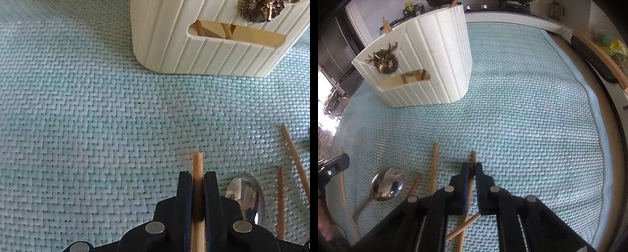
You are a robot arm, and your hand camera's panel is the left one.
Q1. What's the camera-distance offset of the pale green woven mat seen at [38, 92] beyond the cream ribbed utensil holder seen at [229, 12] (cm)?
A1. 2.9

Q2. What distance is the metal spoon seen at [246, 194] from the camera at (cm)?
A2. 18.0

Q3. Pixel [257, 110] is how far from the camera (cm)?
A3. 23.1

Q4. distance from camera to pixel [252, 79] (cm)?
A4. 25.3

